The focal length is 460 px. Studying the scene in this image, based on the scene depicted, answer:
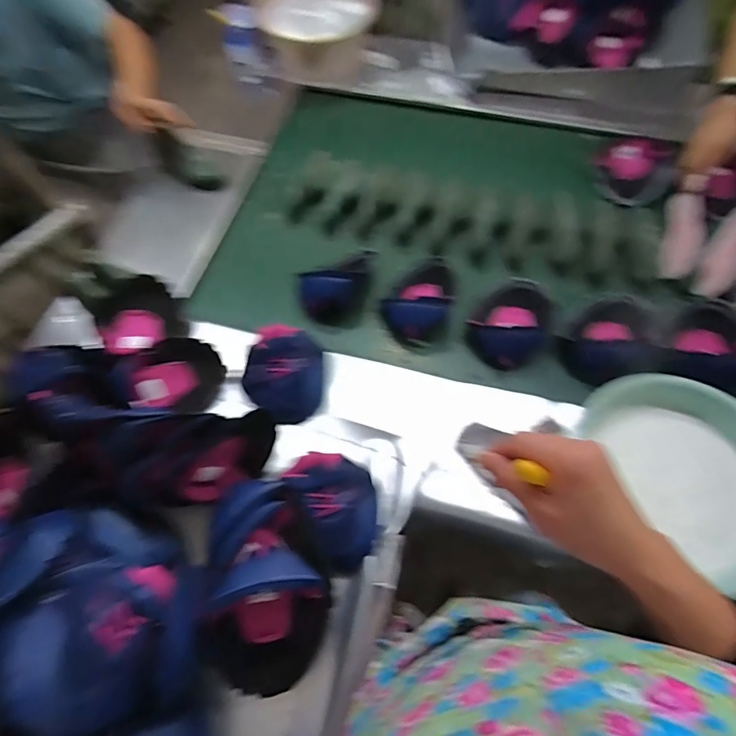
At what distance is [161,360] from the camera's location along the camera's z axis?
2.628 ft

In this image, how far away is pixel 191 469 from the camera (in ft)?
2.283

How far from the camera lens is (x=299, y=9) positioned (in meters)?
1.153

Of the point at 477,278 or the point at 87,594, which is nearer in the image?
the point at 87,594

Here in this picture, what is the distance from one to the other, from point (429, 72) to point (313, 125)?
0.348m

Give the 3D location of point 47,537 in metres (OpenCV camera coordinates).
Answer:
(-0.431, 0.228, 0.611)

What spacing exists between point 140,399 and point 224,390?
0.467ft

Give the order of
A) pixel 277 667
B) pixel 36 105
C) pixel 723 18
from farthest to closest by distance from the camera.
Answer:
pixel 36 105 > pixel 723 18 > pixel 277 667

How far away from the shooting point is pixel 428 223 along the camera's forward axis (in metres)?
0.997

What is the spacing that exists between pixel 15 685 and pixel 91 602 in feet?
0.312

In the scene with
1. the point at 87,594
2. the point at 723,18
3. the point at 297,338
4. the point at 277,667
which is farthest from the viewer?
the point at 723,18

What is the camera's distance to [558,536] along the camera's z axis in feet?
1.054

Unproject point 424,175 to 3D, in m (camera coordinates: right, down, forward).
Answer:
(0.127, -0.436, 1.029)

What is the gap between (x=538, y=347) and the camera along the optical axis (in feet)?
2.936

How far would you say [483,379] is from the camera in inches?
35.69

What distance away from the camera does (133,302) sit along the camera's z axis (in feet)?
2.896

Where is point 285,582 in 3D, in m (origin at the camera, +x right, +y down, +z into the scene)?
(-0.110, 0.288, 0.612)

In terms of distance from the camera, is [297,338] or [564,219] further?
[564,219]

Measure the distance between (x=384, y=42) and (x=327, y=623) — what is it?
1.454 m

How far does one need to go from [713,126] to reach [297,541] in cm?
108.9

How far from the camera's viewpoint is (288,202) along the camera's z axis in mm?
1044

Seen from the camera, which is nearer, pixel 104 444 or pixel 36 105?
pixel 104 444

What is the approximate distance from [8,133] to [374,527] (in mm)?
1340
